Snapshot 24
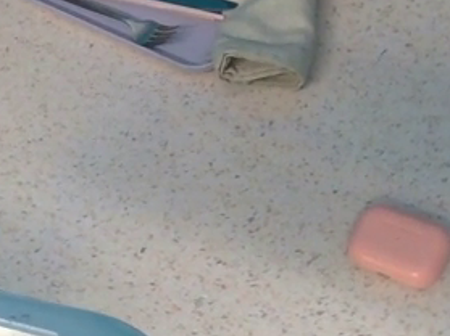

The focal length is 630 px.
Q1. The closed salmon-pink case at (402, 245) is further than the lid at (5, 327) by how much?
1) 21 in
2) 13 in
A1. 2

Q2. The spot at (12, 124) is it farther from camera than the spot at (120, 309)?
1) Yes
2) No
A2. 1

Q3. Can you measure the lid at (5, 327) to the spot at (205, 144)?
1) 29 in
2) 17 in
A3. 2

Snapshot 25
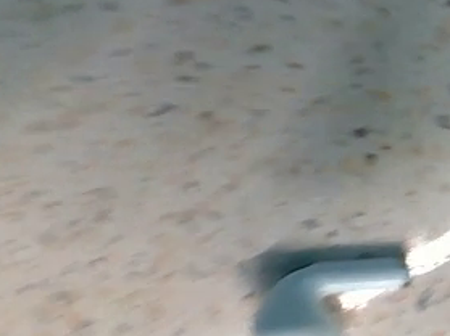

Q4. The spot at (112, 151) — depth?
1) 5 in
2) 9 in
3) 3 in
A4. 1

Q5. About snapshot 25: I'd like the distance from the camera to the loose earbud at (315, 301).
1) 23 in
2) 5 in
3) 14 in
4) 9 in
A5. 2

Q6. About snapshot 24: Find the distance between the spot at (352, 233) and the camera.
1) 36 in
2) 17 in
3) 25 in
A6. 2

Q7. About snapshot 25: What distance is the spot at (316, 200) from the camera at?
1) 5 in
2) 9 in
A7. 1

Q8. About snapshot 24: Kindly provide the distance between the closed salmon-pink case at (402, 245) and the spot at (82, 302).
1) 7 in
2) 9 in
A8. 2

